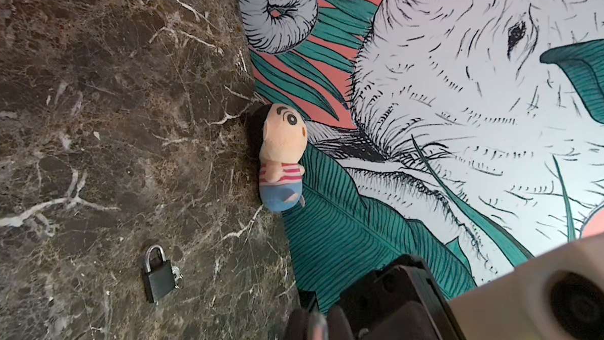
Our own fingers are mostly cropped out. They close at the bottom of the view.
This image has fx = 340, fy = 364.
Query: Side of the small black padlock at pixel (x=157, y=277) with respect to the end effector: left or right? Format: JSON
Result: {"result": "left"}
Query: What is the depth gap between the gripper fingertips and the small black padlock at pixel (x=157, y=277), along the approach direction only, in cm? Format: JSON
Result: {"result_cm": 19.1}
